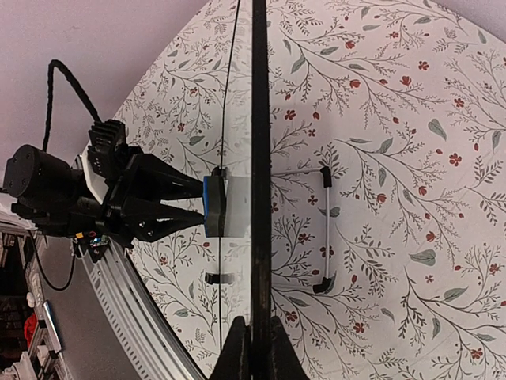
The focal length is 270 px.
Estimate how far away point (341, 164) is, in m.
0.332
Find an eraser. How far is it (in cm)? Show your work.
Pixel: (215, 208)
Endpoints: (204, 206), (225, 206)
Span in pixels = 225 - 204 = 21 px
Real span ~ 2.0 cm
Depth = focal length * real span / span in pixels = 270 * 2.0 / 21 = 25.7 cm
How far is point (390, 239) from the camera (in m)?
0.288
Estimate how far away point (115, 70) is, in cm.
56.9
